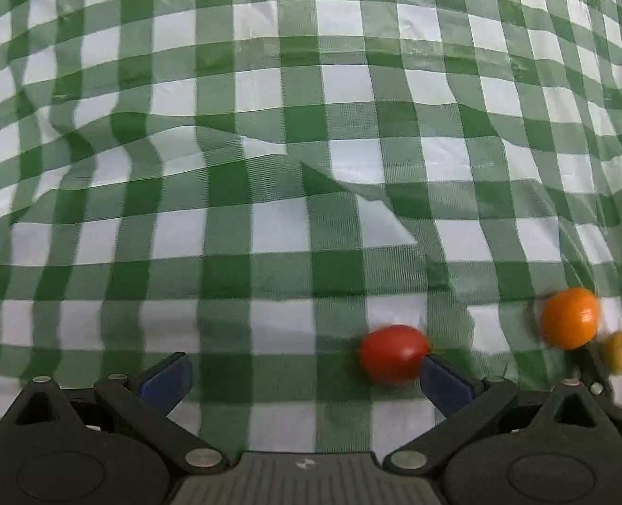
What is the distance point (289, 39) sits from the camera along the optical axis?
8.46 inches

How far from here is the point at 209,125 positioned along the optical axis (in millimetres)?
214

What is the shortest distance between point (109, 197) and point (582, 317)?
30.7cm

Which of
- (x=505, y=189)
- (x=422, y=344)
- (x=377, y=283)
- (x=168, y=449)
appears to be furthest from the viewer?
(x=505, y=189)

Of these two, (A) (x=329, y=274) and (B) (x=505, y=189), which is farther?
(B) (x=505, y=189)

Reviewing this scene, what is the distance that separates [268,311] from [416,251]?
8.5 cm

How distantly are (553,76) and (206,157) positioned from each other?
28.1cm

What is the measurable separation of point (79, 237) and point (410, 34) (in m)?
0.28

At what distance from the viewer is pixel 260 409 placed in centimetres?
15.7

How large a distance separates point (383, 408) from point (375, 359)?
28 millimetres

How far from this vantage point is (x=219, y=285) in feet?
0.60

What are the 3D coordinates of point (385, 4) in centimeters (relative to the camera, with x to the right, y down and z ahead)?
(5.6, -18.7, 20.9)

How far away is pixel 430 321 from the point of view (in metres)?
0.17

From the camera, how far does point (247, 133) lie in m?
0.21

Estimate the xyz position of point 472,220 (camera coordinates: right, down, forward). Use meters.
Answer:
(0.102, -0.021, 0.204)

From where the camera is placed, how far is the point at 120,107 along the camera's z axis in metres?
0.21

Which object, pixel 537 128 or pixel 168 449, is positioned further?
pixel 537 128

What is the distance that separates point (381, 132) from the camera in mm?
216

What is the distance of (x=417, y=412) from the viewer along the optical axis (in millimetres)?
156

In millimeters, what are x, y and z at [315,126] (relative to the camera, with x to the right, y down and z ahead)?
(3, -82, 216)

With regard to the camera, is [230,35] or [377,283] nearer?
[377,283]

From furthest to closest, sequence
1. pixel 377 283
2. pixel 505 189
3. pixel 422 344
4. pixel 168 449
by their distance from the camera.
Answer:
pixel 505 189
pixel 377 283
pixel 422 344
pixel 168 449

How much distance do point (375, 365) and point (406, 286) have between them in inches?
1.89
